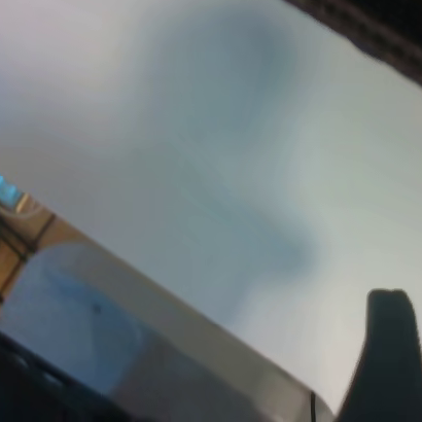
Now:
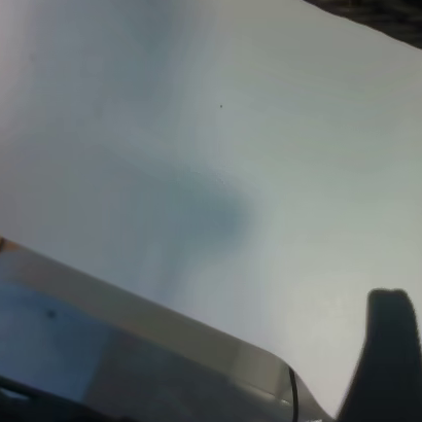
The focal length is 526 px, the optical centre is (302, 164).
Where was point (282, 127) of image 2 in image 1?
[359, 180]
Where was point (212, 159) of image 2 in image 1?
[289, 197]
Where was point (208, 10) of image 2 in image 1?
[309, 63]
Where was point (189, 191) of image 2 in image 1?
[263, 223]
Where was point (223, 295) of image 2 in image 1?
[277, 325]
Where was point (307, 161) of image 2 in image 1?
[377, 215]
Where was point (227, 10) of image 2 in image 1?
[327, 66]
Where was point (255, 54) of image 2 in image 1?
[346, 109]
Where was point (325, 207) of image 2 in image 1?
[387, 262]
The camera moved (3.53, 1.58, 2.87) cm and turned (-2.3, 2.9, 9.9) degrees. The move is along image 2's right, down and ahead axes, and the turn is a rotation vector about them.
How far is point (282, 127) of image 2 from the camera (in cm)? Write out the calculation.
Match in image 1: (359, 180)
Lens distortion: small
Without the rotation = (359, 180) rotated by (2.3, -2.9, -9.9) degrees = (332, 151)
Disparity in x = 332 - 282 = 50 px
Pixels from centre = 332 - 302 = 30 px
Depth = (focal length * move right - pixels from centre * move ahead) / disparity = (526 * 3.53 - 30 * 2.87) / 50 = (1856.78 - 86.1) / 50 = 1770.68 / 50 = 35.4 cm
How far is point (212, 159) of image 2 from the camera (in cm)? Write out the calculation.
Match in image 1: (289, 197)
Lens distortion: small
Without the rotation = (289, 197) rotated by (2.3, -2.9, -9.9) degrees = (267, 180)
Disparity in x = 267 - 212 = 55 px
Pixels from centre = 267 - 302 = -35 px
Depth = (focal length * move right - pixels from centre * move ahead) / disparity = (526 * 3.53 - (-35) * 2.87) / 55 = (1856.78 - (-100.45)) / 55 = 1957.23 / 55 = 35.6 cm
